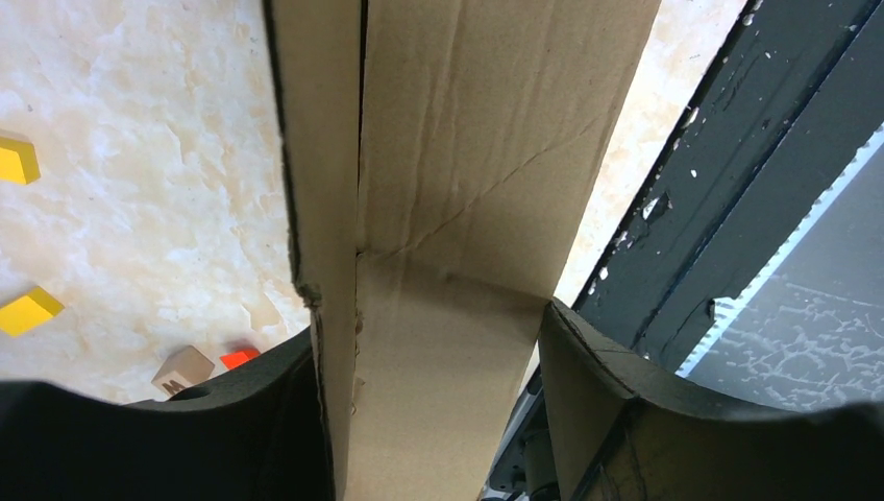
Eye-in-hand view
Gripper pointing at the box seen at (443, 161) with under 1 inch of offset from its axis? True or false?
false

